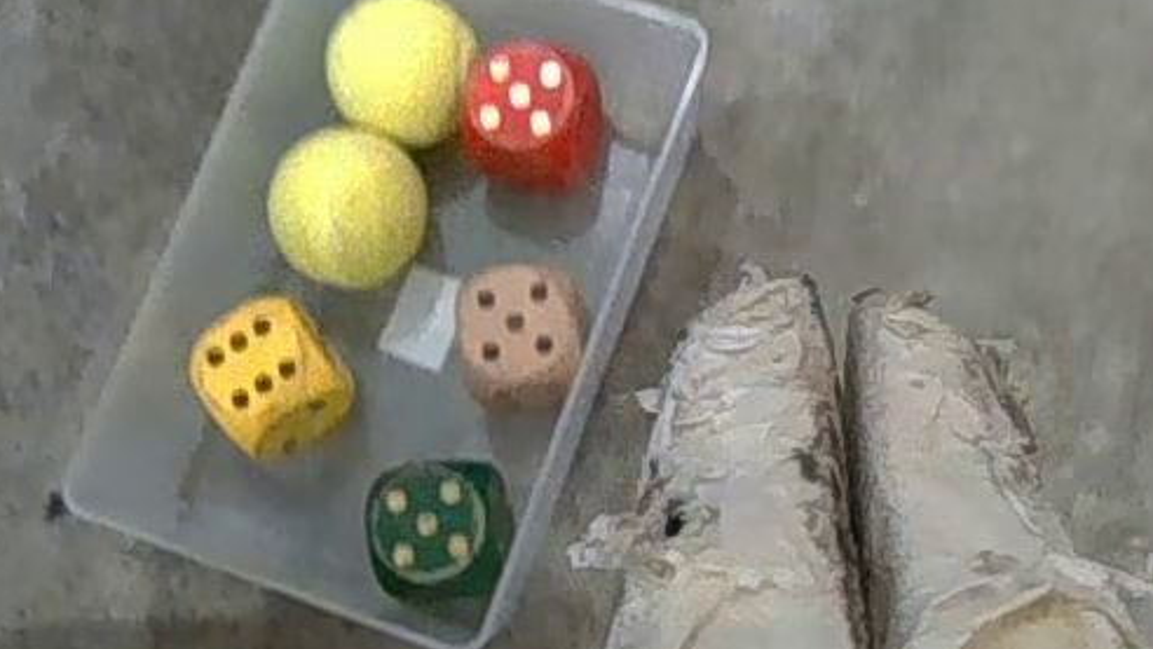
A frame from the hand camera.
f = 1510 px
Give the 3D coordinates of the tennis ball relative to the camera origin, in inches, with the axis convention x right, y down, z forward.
(-5.7, -3.9, 24.5)
